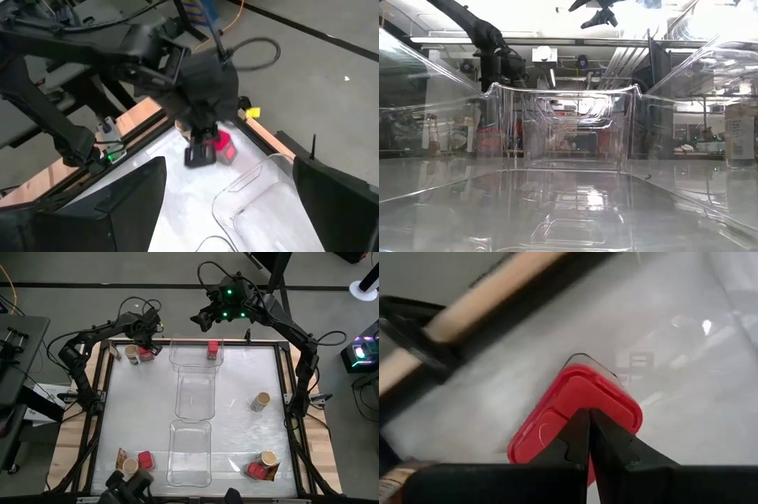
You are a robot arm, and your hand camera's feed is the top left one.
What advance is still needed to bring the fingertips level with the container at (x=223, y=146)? Roughly 14.0 in.
